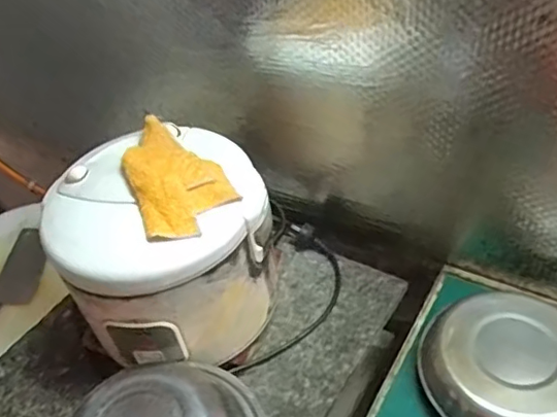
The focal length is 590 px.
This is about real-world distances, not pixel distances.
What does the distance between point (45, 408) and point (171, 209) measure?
1.164 feet

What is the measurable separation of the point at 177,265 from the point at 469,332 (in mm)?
343

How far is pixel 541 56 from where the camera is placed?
60.3 cm

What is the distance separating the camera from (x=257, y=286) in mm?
721

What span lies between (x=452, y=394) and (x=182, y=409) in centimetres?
31.1

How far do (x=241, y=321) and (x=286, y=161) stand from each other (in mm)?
321

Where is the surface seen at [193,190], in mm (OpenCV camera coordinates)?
(-93, -19, 645)

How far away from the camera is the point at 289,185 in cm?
95.4

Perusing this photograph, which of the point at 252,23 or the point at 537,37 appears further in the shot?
the point at 252,23

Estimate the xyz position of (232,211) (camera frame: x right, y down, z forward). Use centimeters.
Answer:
(-5.1, 0.3, 65.3)

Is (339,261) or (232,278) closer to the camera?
(232,278)

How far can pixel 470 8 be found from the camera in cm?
60.8

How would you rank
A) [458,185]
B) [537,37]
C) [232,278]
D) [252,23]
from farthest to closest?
[458,185]
[252,23]
[232,278]
[537,37]

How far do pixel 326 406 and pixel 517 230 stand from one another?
1.091 ft

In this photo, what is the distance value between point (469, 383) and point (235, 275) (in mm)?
289

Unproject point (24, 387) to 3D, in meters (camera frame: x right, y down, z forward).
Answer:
(-0.342, 0.241, 0.798)

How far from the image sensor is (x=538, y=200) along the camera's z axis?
0.710 m

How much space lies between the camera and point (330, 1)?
68.9 centimetres

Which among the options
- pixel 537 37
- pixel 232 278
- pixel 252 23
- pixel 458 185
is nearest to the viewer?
pixel 537 37

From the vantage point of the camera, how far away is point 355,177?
0.926 metres

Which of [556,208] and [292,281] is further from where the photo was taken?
[292,281]

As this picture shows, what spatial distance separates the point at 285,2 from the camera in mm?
728

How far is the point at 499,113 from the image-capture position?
67.0cm
